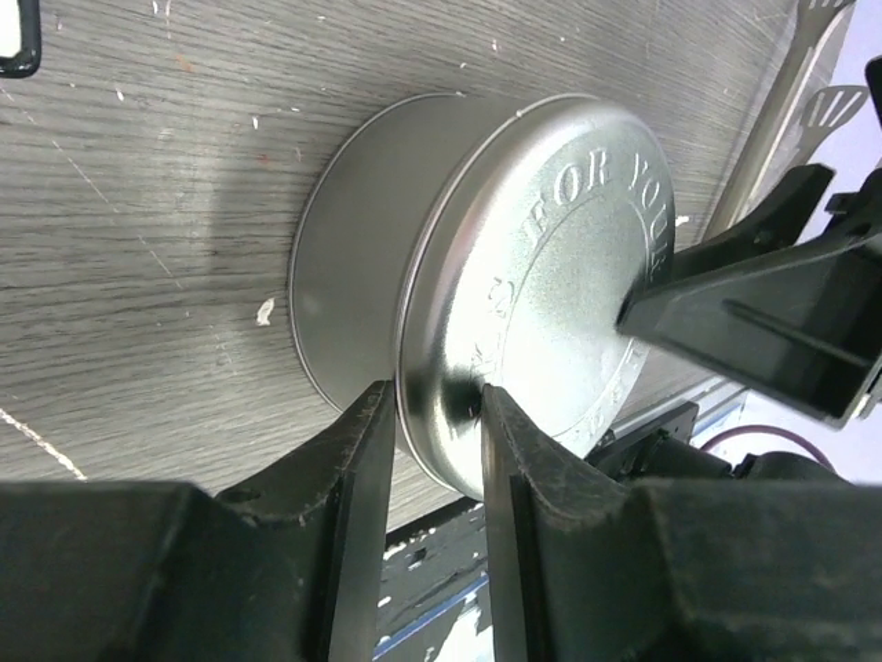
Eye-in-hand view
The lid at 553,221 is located 58 mm from the end effector's fingertips.
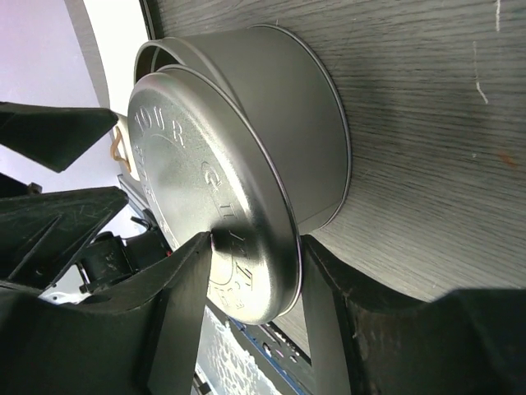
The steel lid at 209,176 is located 37 mm from the end effector's fingertips.
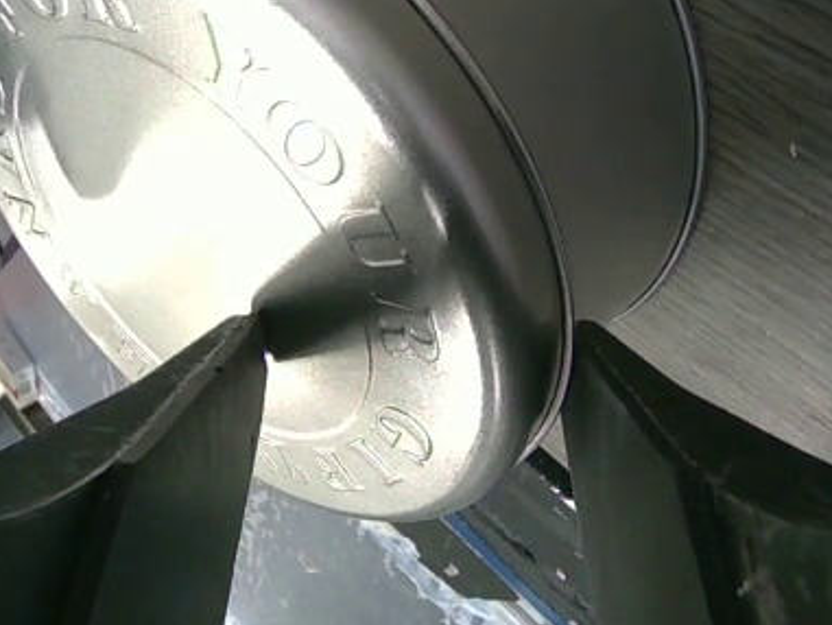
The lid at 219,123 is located 50 mm from the end effector's fingertips.
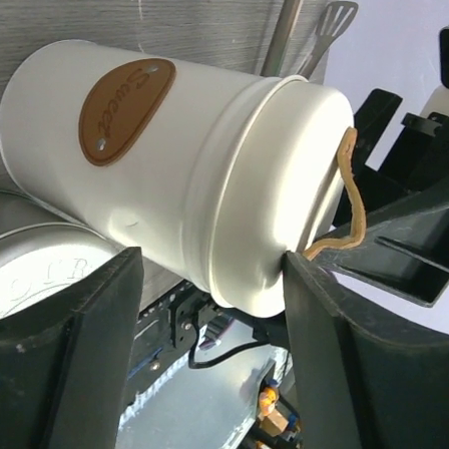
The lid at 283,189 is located 37 mm from the end effector's fingertips.
